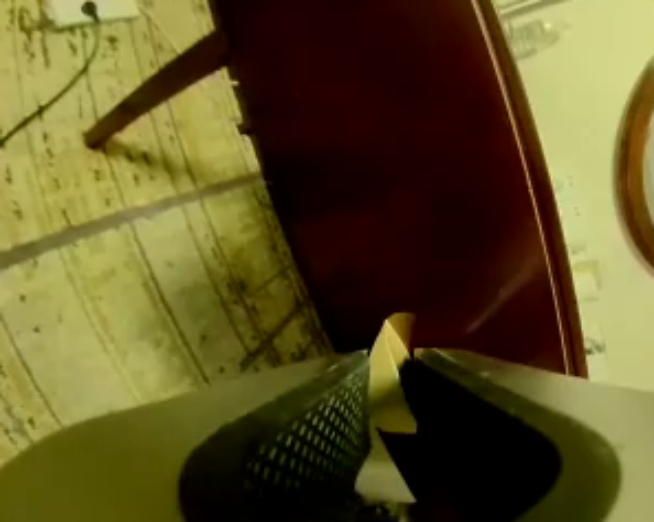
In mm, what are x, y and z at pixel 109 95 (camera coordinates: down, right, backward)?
(-348, -516, -654)

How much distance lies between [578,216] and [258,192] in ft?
3.105

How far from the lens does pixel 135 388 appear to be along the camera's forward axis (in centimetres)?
64.2

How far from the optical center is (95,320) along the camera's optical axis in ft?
1.981

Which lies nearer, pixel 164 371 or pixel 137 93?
pixel 137 93

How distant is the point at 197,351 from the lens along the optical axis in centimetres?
78.1

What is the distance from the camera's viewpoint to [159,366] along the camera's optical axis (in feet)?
2.281

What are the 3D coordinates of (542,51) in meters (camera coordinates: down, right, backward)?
(-0.496, 0.519, -0.591)

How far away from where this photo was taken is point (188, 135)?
84.7 cm

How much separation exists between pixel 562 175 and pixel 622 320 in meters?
0.497

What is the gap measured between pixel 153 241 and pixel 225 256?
0.212 metres

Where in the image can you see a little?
(393, 366)

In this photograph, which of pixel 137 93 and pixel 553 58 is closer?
pixel 137 93

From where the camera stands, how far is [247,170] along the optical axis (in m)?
1.027

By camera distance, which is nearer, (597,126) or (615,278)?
(597,126)

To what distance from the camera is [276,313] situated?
40.40 inches

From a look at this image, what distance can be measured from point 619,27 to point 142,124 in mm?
1206

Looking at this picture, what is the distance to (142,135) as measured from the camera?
72.9 centimetres
